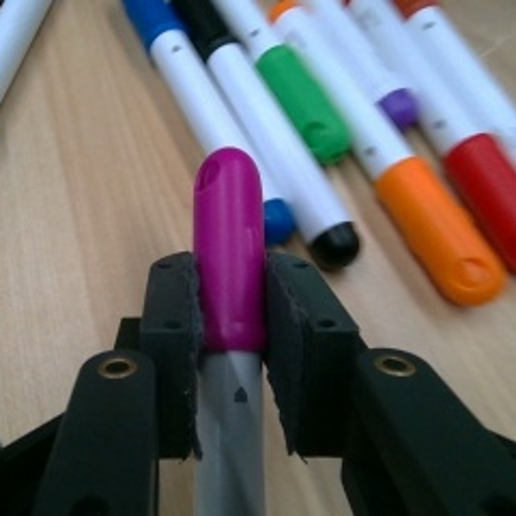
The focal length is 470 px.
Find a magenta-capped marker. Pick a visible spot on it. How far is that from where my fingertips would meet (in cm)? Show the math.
Where the fingertips would meet: at (227, 285), depth ≈ 11.2 cm
Magenta-capped marker: at (228, 250), depth ≈ 10.0 cm
Forward = object depth - fingertip depth = 10.0 - 11.2 = -1.2 cm
Right of the fingertips ≈ -0.1 cm
Down from the fingertips ≈ -0.8 cm
Straight-line distance = √(forward² + right² + down²) = √((-1.2)² + (-0.1)² + (-0.8)²) = 1.4 cm
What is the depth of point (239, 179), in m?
0.110
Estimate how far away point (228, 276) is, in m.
0.097
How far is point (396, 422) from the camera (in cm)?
5.6
